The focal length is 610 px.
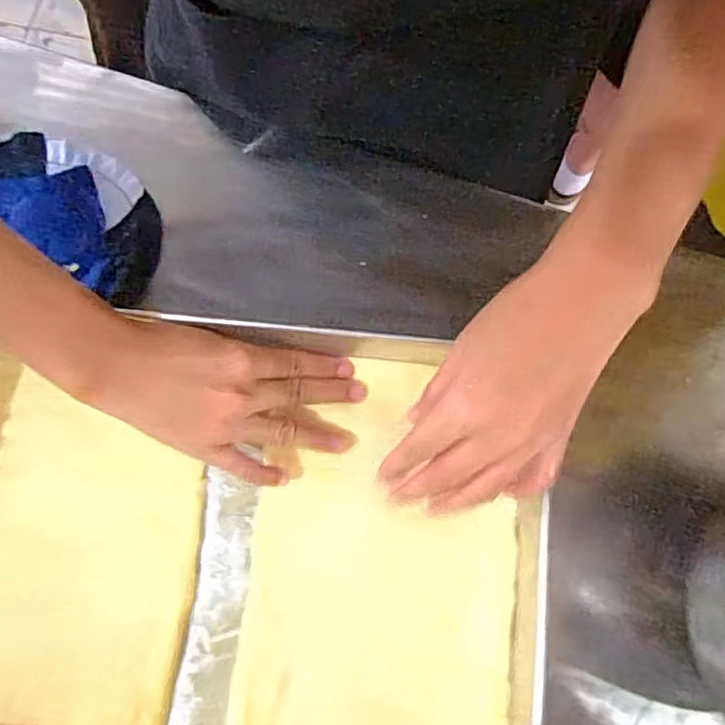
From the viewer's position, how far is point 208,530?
39.3 cm

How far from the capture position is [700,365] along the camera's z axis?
1.346 feet

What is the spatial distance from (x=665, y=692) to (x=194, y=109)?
0.508 meters

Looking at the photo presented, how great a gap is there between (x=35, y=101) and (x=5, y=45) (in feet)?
0.210

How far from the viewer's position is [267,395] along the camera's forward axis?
1.180ft

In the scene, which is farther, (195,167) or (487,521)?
(195,167)

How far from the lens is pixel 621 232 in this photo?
0.255 metres

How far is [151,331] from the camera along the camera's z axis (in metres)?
0.339

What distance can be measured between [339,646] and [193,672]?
9.1cm

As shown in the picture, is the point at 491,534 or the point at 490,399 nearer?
the point at 490,399

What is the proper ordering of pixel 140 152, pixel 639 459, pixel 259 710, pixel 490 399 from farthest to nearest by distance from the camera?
1. pixel 140 152
2. pixel 639 459
3. pixel 259 710
4. pixel 490 399

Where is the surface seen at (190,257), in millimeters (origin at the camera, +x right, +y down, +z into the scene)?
(-125, -77, 441)

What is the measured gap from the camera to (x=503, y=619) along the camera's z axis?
0.368 meters

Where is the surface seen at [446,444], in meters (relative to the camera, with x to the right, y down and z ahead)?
(0.040, 0.038, 0.290)

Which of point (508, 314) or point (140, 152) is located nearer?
point (508, 314)

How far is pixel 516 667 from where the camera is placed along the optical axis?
1.196ft

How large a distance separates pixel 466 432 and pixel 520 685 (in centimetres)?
18.1

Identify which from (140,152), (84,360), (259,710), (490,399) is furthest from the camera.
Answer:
(140,152)

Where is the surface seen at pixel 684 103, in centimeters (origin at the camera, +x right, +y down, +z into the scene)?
(13.3, -10.7, 25.1)

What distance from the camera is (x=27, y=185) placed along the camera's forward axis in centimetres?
43.8

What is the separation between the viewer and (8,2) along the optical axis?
152.3cm

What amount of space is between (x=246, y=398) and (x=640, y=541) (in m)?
0.267

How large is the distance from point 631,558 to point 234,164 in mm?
389
